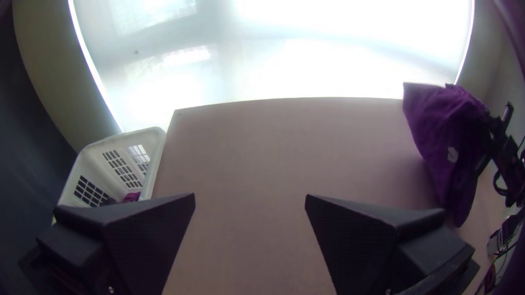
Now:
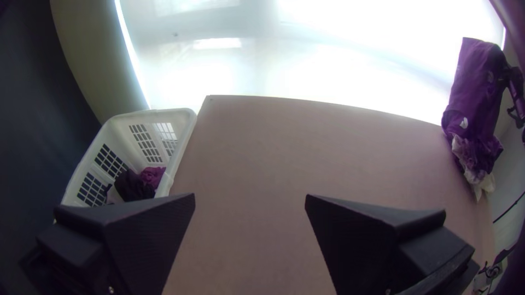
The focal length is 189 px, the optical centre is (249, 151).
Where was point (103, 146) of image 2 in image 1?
[80, 177]
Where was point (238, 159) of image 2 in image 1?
[215, 172]
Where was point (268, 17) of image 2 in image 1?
[228, 20]
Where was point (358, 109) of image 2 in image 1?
[333, 100]
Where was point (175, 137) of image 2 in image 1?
[148, 159]
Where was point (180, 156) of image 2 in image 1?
[154, 175]
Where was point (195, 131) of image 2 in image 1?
[167, 149]
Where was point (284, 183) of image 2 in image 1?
[267, 189]
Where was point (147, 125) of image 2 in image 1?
[120, 150]
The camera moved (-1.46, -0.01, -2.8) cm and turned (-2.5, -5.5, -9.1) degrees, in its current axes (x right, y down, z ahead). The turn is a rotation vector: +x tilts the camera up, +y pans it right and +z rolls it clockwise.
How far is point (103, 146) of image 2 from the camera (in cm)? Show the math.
Same point in image 1: (80, 177)
Lens distortion: too large to triangulate
Depth by eye ~ 54.0 cm
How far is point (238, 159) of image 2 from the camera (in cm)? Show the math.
Same point in image 1: (215, 172)
Lens distortion: small
With the camera's turn undone = (215, 172) rotated by (2.5, 5.5, 9.1) degrees = (231, 159)
Parallax in x = 231 - 238 = -7 px, too small to triangulate
Depth by eye ~ 42.7 cm
